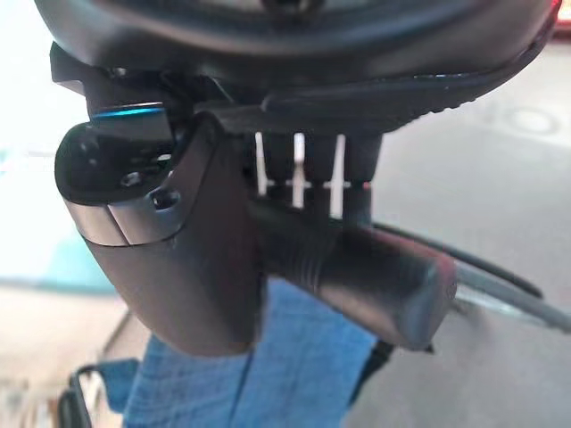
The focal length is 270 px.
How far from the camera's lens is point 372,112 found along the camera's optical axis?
64mm

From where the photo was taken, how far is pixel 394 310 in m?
0.07

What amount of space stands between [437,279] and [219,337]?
6.6 cm

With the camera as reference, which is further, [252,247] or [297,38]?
[252,247]

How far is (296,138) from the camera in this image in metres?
0.10

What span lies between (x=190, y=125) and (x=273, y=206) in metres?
0.05

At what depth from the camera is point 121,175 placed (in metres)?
0.06

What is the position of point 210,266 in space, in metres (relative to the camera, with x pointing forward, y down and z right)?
(0.069, 0.011, -0.019)

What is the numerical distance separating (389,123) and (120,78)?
0.07m

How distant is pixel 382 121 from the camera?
70 mm

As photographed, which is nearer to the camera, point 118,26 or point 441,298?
point 118,26

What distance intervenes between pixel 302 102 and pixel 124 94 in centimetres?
4.0

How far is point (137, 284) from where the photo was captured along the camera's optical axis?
0.237 ft

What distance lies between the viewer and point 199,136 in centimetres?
6.4

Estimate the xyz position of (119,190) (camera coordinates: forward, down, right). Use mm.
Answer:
(57, -7, -35)

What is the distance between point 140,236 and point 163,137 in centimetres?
2.4

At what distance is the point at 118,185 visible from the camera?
63mm

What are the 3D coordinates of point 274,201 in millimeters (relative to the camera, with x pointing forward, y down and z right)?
(107, -9, -4)

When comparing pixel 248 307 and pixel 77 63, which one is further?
pixel 248 307

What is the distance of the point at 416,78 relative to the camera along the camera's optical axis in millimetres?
56

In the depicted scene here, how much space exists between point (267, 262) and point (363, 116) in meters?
0.06
